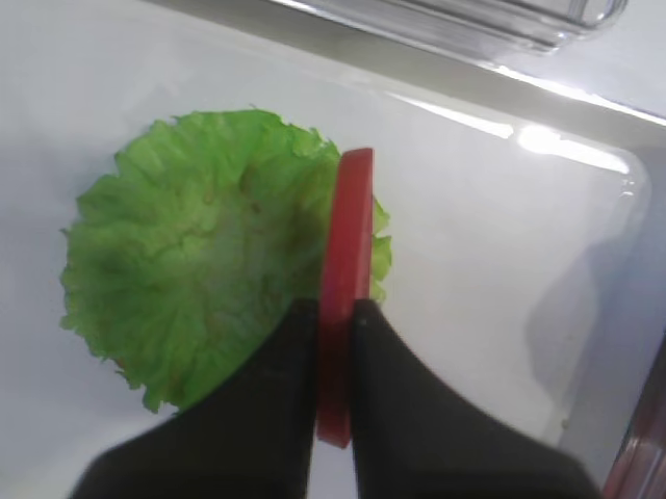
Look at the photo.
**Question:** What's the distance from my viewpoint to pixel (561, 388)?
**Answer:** 22.6 cm

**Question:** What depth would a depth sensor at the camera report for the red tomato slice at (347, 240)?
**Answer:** 11.5 cm

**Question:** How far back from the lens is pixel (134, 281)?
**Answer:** 19.3 cm

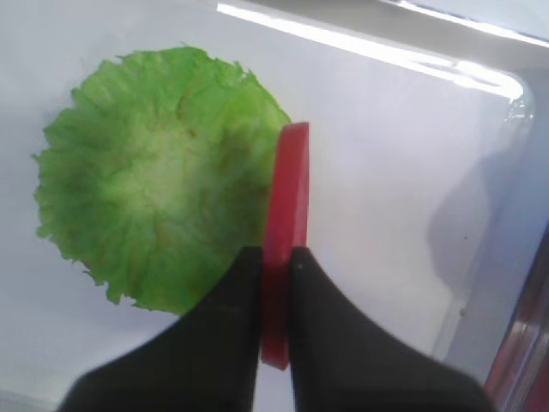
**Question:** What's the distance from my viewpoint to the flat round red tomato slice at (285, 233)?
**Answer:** 11.0 cm

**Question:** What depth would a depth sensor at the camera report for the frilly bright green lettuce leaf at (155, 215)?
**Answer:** 19.3 cm

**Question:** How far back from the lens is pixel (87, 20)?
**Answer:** 19.7 cm

